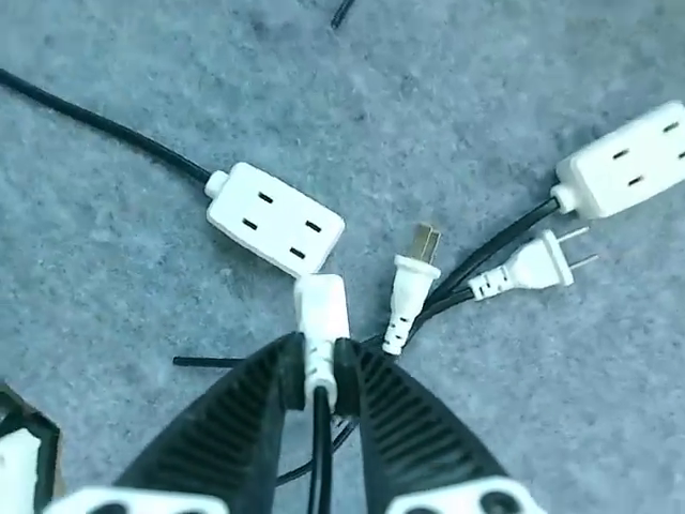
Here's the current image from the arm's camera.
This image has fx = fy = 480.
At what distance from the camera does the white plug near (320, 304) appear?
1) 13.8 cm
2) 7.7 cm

1

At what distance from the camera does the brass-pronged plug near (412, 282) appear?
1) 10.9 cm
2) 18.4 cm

2

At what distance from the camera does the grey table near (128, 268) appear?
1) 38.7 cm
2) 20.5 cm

2

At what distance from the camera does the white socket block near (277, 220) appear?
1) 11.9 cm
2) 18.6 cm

2

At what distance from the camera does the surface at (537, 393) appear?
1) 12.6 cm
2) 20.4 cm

2

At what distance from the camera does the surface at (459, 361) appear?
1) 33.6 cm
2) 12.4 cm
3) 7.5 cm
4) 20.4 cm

4

